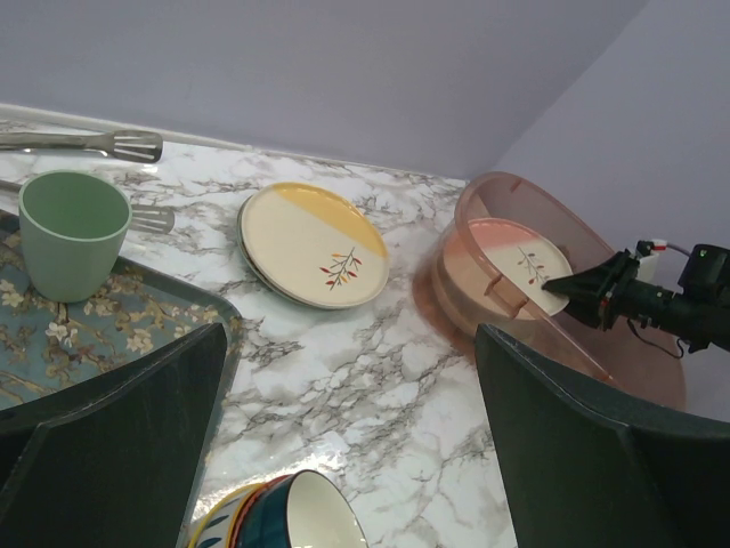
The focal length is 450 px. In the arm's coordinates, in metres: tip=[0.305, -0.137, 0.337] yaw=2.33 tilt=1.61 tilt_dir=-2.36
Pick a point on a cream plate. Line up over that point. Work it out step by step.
Cream plate: pixel (315, 248)
Spot straight below the gripper: (164, 536)
Error right in the image: about 0.085 m
Error up in the image: about 0.337 m
Image right, in the arm's axes = (cos(yaw), sin(yaw)) = (cos(2.33), sin(2.33)) = (-0.688, 0.725)
Image up, in the arm's axes = (-sin(yaw), cos(yaw)) = (-0.725, -0.688)
Move = error right * image right + error up * image up = 0.085 * (-0.688, 0.725) + 0.337 * (-0.725, -0.688) = (-0.303, -0.170) m
Goal = tip + move = (0.305, -0.137) + (-0.303, -0.170) = (0.002, -0.307) m
Distance to move = sqrt((-0.303)^2 + (-0.170)^2) = 0.347 m
Lined up before the move (within 0.02 m)? 0.347 >= 0.02, so no
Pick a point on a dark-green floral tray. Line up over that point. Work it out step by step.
Dark-green floral tray: pixel (57, 345)
Spot straight below the gripper: (164, 536)
Error right in the image: about -0.131 m
Error up in the image: about 0.132 m
Image right, in the arm's axes = (cos(yaw), sin(yaw)) = (cos(2.33), sin(2.33)) = (-0.688, 0.725)
Image up, in the arm's axes = (-sin(yaw), cos(yaw)) = (-0.725, -0.688)
Move = error right * image right + error up * image up = -0.131 * (-0.688, 0.725) + 0.132 * (-0.725, -0.688) = (-0.006, -0.186) m
Goal = tip + move = (0.305, -0.137) + (-0.006, -0.186) = (0.299, -0.323) m
Distance to move = sqrt((-0.006)^2 + (-0.186)^2) = 0.186 m
Lined up before the move (within 0.02 m)? 0.186 >= 0.02, so no
